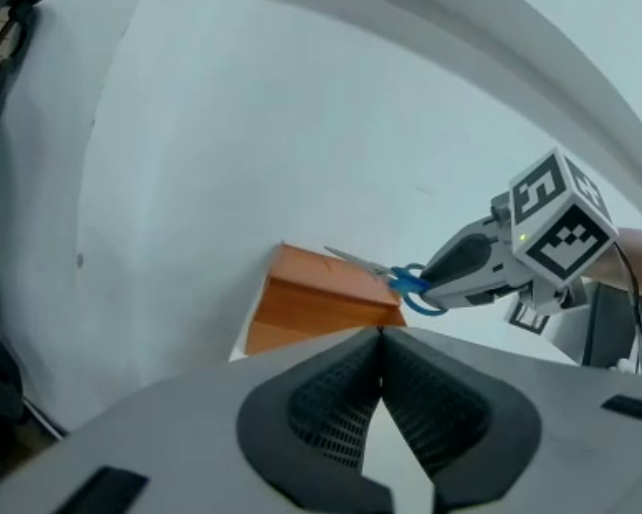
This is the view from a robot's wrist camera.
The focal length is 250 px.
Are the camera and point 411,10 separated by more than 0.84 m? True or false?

false

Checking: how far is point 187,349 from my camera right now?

66.9 cm

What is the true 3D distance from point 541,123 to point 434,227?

47.9 cm

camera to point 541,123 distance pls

47.6 cm

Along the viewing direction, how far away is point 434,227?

57.7 cm

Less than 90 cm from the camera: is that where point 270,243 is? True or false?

true

